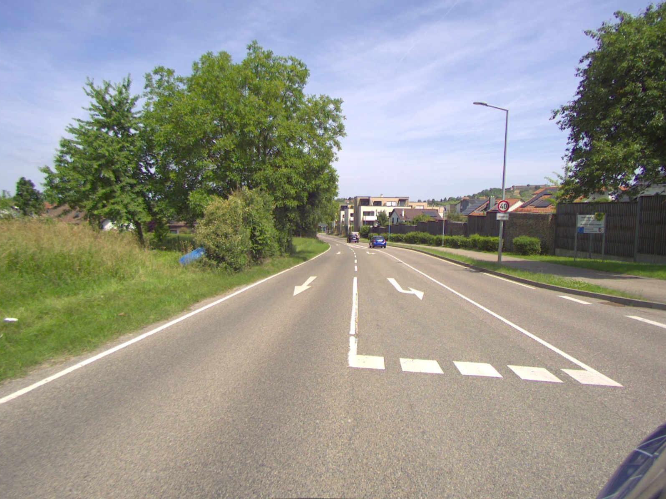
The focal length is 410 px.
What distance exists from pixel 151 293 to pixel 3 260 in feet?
8.87

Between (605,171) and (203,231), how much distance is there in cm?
1392

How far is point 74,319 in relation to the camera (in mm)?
5902

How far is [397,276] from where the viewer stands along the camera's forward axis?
603 inches

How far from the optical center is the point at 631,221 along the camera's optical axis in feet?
78.7

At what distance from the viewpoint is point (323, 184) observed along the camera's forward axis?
21385mm

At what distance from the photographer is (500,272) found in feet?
57.6

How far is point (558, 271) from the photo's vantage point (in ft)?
56.9

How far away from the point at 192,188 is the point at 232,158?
3.48 m

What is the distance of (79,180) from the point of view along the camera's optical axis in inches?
782

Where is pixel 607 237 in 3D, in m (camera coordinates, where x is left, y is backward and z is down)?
(-14.21, -22.13, -0.62)

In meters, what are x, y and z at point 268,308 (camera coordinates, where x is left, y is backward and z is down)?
(1.30, -8.17, 1.14)

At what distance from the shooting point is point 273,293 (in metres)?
10.4

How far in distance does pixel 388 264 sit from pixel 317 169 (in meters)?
6.38

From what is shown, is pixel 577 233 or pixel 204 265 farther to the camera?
pixel 577 233

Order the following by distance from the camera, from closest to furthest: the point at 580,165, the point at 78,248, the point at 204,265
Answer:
the point at 78,248 < the point at 204,265 < the point at 580,165

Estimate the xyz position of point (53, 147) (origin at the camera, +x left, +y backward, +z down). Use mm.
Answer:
(15356, -21934, -5359)

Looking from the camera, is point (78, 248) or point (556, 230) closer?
point (78, 248)

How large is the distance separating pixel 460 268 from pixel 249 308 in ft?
46.8

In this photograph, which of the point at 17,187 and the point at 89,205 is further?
the point at 17,187

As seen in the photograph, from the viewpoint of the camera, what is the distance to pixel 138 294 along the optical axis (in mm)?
8457

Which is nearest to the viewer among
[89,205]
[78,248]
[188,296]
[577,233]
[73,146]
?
[188,296]

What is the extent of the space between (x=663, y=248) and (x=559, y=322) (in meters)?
19.5
